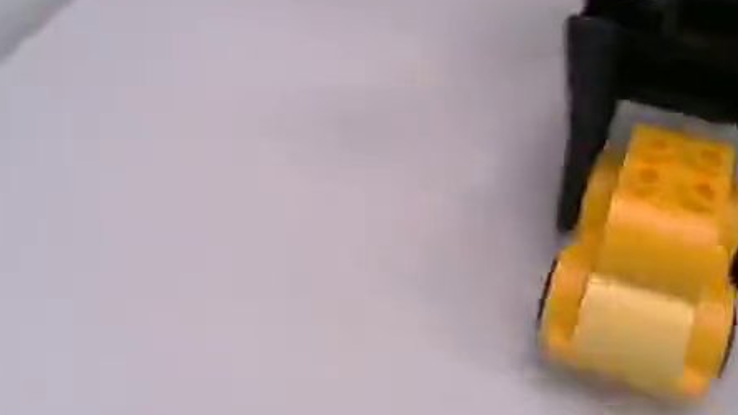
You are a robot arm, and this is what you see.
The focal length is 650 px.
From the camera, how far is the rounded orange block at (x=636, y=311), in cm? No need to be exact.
20cm
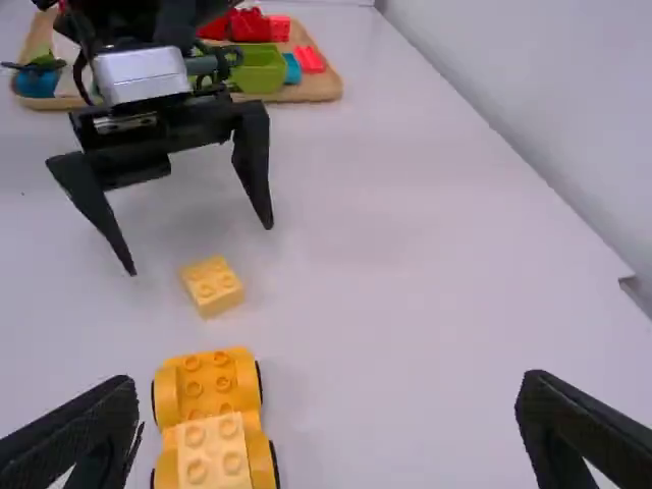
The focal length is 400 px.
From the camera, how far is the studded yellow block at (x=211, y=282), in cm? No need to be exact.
28cm
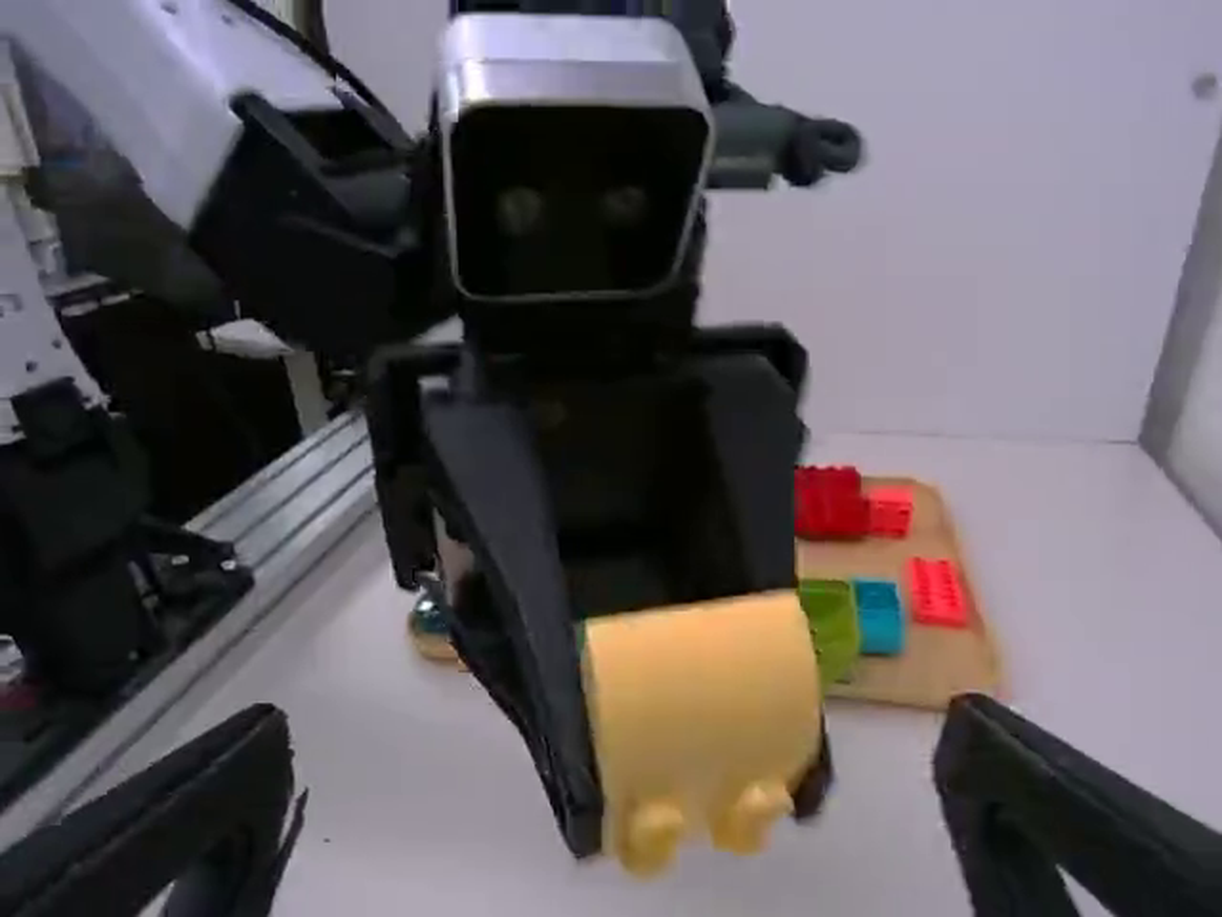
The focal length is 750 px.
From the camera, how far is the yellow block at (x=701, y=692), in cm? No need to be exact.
10cm
